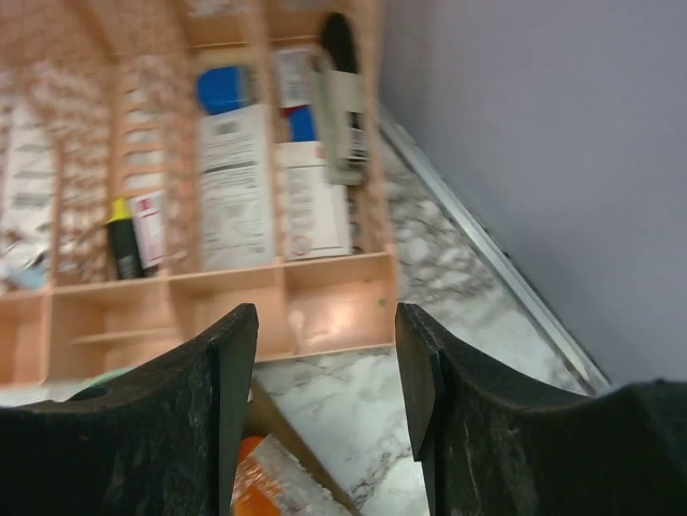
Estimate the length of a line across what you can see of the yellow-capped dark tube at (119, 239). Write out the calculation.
Real size ≈ 2.4 cm
Edge pixels: (109, 242), (136, 236)
Apparent size = sqrt((136 - 109)^2 + (242 - 236)^2) = 28 px
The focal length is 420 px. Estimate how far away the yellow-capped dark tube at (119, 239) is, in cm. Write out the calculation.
Depth = focal length * real size / apparent size = 420 * 2.4 / 28 = 36.0 cm
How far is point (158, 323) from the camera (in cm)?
34.9
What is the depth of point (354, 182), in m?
0.37
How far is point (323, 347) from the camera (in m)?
0.37
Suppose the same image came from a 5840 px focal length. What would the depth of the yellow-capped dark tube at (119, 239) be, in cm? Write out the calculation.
Depth = focal length * real size / apparent size = 5840 * 2.4 / 28 = 500.6 cm
